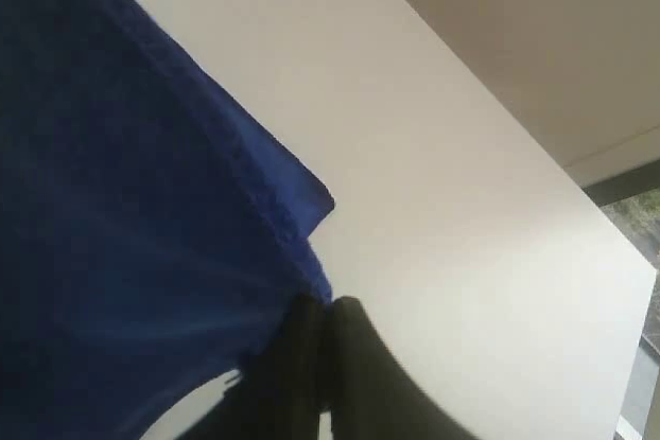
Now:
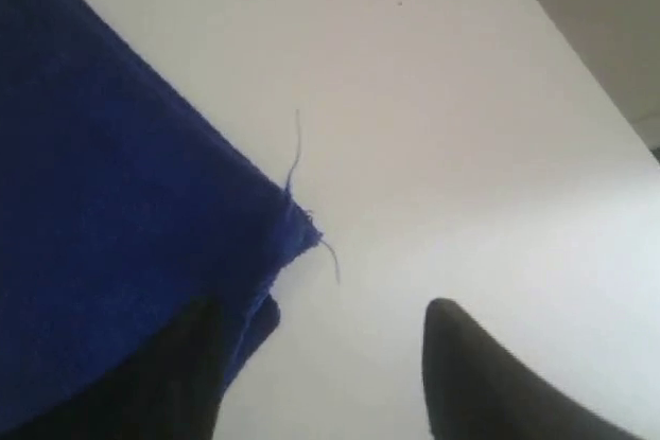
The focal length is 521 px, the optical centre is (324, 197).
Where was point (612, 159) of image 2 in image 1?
[509, 152]
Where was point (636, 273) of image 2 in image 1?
[524, 214]
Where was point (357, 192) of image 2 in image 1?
[362, 155]
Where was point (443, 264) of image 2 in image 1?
[406, 193]
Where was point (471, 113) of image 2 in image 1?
[422, 123]
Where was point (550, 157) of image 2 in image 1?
[468, 148]
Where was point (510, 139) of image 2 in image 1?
[444, 137]
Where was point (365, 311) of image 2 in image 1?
[368, 208]
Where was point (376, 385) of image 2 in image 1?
[373, 240]
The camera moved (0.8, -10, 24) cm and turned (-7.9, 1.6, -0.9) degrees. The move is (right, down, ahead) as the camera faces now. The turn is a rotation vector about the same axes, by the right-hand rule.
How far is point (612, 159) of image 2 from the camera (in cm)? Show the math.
Same point in image 1: (509, 152)
Lens distortion: small
Without the rotation = (509, 152) rotated by (7.9, -1.6, 0.9) degrees = (498, 82)
Disparity in x = 498 - 612 = -114 px
Pixels from centre = 498 - 324 = 174 px
Depth = (focal length · move right - pixels from centre · move ahead) / disparity = (521 · 0.8 - 174 · 24) / (-114) = (416.8 - 4176) / (-114) = -3759.2 / (-114) = 33.0 cm
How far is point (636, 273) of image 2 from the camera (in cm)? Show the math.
Same point in image 1: (524, 214)
Lens distortion: small
Without the rotation = (524, 214) rotated by (7.9, -1.6, 0.9) degrees = (509, 145)
Disparity in y = 145 - 273 = -128 px
Pixels from centre = 145 - 197 = -52 px
Depth = (focal length · move down - pixels from centre · move ahead) / disparity = (521 · (-10) - (-52) · 24) / (-128) = (-5210 - (-1248)) / (-128) = -3962 / (-128) = 31.0 cm
